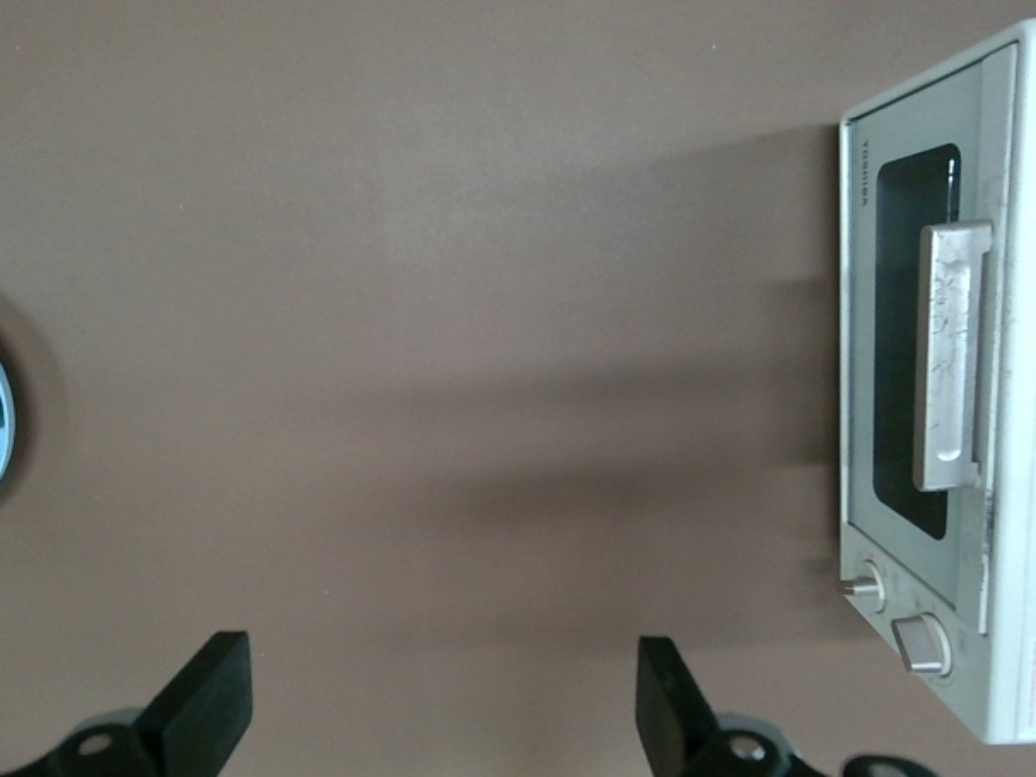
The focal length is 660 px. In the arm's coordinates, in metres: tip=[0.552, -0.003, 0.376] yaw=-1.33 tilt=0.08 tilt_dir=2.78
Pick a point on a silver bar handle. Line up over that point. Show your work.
Silver bar handle: pixel (954, 248)
Going straight down, the gripper lands at: (508, 384)
Offset right in the image ≈ 0.223 m
Offset up in the image ≈ 0.093 m
Image right, in the arm's axes = (cos(yaw), sin(yaw)) = (cos(-1.33), sin(-1.33)) = (0.238, -0.971)
Image up, in the arm's axes = (-sin(yaw), cos(yaw)) = (0.971, 0.238)
Move = offset right * image right + offset up * image up = 0.223 * (0.238, -0.971) + 0.093 * (0.971, 0.238) = (0.143, -0.194) m
New position = tip + move = (0.552, -0.003) + (0.143, -0.194) = (0.695, -0.197) m
Length of the move = sqrt(0.143^2 + (-0.194)^2) = 0.241 m
Lined up to begin with (within 0.02 m)? 0.241 >= 0.02, so no
